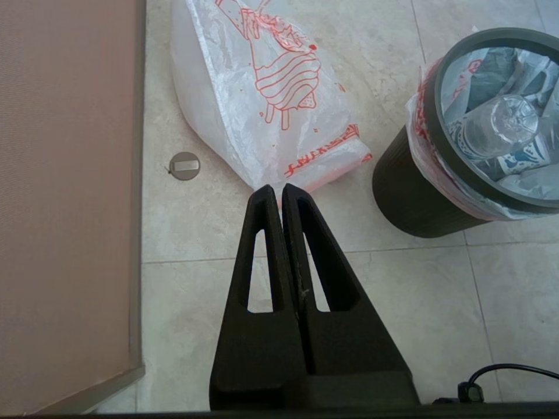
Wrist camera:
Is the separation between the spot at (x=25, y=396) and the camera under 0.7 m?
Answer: yes
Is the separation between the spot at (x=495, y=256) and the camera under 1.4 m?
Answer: yes
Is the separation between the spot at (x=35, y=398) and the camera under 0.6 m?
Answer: yes
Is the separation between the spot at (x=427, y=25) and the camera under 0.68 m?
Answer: no
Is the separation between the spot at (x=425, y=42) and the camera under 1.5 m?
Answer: yes
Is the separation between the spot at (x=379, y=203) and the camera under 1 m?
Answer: yes
